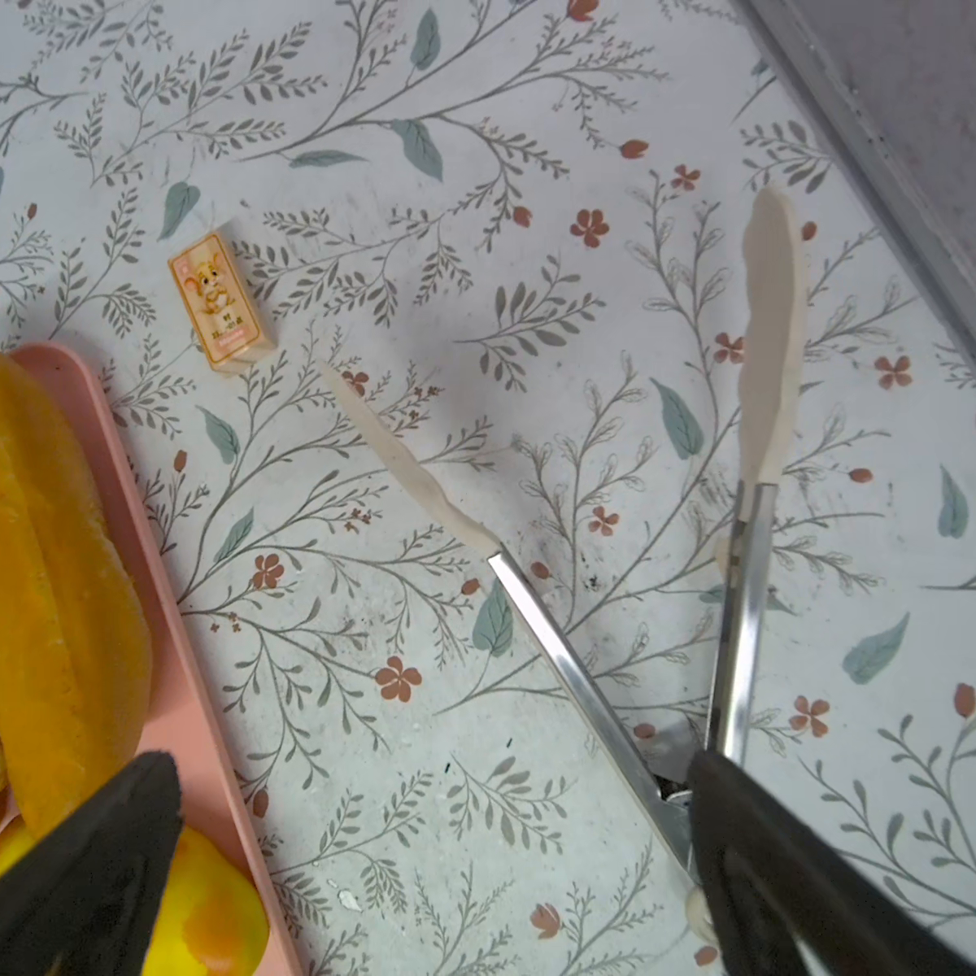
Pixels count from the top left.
As the picture shows it, must the smooth orange loaf be moved right or left so that it lines up with the unmoving gripper? Right
Does forward motion of 0.2 metres put the gripper's fingertips on the far side of the point level with the smooth orange loaf? Yes
